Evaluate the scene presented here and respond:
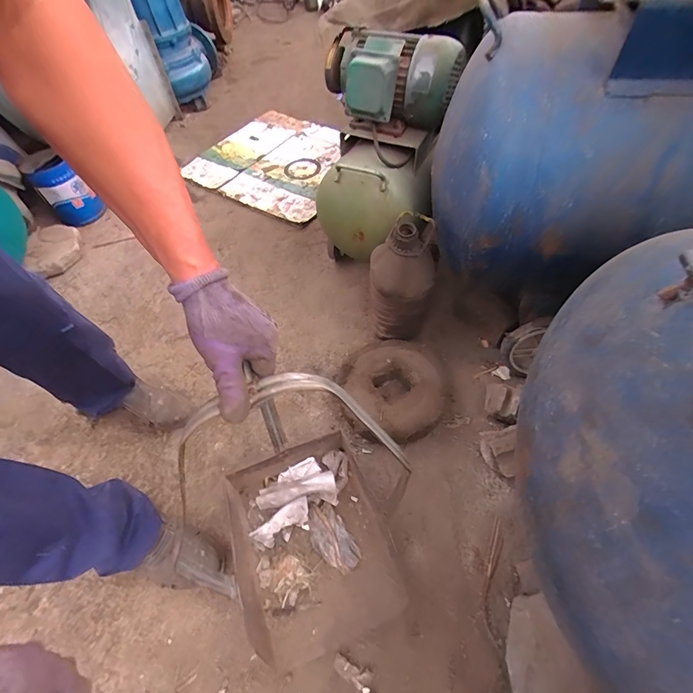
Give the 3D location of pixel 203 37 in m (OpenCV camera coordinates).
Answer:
(-0.784, -1.698, 2.079)

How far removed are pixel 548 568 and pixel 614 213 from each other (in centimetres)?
51.2

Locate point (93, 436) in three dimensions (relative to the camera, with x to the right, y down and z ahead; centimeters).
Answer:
(-60.5, 21.5, 90.4)

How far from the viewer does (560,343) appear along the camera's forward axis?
429mm

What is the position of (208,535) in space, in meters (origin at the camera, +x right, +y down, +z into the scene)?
(-0.268, 0.367, 0.732)

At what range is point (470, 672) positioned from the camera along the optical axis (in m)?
0.60

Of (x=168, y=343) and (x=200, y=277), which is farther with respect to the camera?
(x=168, y=343)

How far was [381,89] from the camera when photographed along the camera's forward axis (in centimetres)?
74.8

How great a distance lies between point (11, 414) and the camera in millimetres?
977

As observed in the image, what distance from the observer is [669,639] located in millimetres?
265

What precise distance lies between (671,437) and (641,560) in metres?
0.10

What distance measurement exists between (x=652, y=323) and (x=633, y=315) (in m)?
0.02

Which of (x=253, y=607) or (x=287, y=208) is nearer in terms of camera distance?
(x=253, y=607)

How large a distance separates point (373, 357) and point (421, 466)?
0.28 metres

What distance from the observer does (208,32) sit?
2133 mm

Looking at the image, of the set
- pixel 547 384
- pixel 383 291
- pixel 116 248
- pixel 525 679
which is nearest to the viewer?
pixel 547 384

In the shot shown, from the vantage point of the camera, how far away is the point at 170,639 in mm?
658

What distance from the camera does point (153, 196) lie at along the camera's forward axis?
0.32m

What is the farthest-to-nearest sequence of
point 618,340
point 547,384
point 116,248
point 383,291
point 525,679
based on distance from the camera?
point 116,248
point 383,291
point 525,679
point 547,384
point 618,340

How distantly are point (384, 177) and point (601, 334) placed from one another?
59.6 cm

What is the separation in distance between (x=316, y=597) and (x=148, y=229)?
0.61 metres

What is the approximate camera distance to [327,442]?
0.77 metres

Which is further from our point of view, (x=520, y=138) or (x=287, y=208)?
(x=287, y=208)
